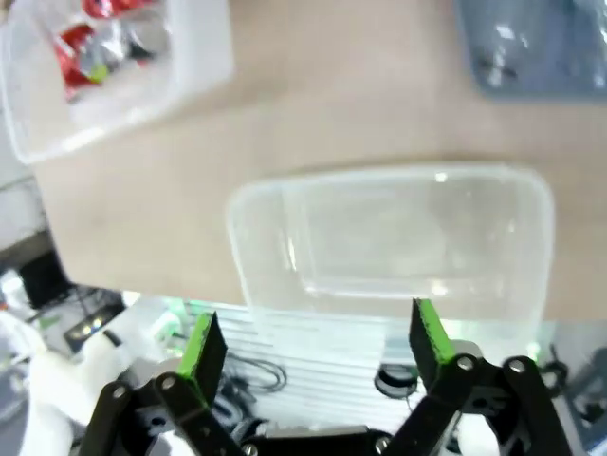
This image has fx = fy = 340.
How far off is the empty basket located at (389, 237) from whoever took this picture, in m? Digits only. 0.410
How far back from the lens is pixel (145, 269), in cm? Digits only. 61.1
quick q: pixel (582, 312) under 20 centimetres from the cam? No
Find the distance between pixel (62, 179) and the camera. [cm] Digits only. 63.0
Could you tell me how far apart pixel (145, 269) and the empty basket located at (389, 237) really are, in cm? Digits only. 45.7
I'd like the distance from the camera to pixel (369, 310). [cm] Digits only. 46.0
